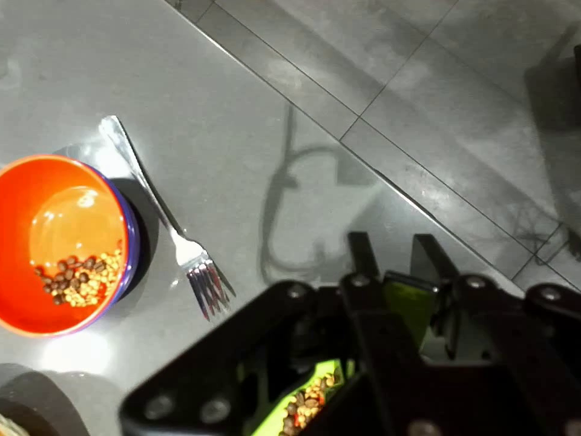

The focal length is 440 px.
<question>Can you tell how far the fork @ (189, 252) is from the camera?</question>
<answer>Depth: 37.5 centimeters.</answer>
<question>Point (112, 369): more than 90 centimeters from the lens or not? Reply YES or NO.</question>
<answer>NO.</answer>
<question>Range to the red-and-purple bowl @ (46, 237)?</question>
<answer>39.6 centimeters.</answer>
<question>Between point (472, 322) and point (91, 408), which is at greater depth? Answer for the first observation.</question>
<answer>Point (91, 408), I'd say.</answer>
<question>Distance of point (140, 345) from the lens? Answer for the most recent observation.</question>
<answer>Depth: 38.2 centimeters.</answer>
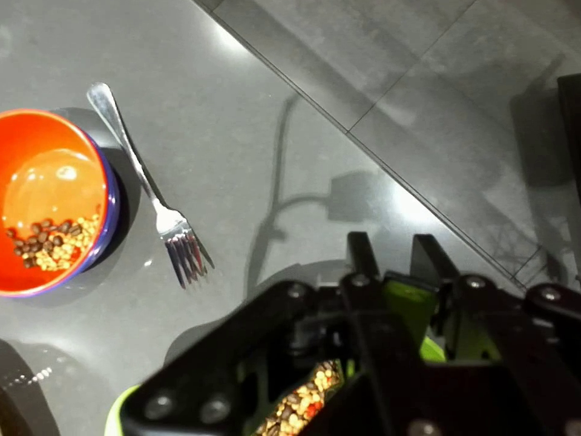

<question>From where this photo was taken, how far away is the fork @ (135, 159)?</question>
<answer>I'd say 38.2 centimeters.</answer>
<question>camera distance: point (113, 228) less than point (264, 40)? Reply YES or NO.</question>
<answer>YES.</answer>
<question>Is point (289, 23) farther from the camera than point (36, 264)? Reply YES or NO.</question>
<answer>YES.</answer>
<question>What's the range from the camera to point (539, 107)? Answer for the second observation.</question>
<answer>I'd say 119.6 centimeters.</answer>
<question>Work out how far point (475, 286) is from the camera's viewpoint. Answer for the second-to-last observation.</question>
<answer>About 12.2 centimeters.</answer>
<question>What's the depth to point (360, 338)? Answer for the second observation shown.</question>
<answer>The depth is 9.4 centimeters.</answer>
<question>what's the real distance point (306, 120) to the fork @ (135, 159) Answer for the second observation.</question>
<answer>Approximately 14.9 centimeters.</answer>
